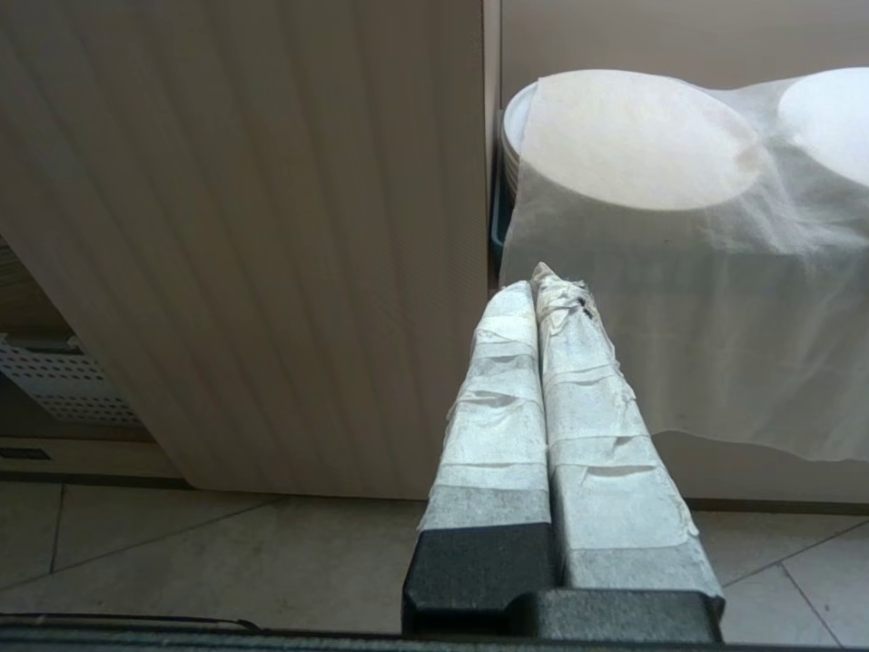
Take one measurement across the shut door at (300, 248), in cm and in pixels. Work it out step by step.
True size ≈ 39.5 cm
Edge pixels: (13, 248), (484, 248)
Apparent size = 484 − 13 = 471 px
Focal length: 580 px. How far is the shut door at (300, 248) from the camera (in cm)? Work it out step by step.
Distance = focal length × true size ÷ apparent size = 580 × 39.5 ÷ 471 = 48.6 cm
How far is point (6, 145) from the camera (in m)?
0.409
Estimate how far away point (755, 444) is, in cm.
63.9
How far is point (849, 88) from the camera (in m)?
0.571
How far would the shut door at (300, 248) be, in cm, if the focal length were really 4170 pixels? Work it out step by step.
Distance = focal length × true size ÷ apparent size = 4170 × 39.5 ÷ 471 = 349.7 cm
